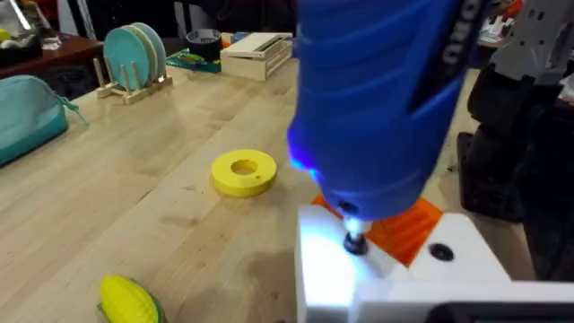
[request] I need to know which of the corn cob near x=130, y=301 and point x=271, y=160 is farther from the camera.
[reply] Point x=271, y=160
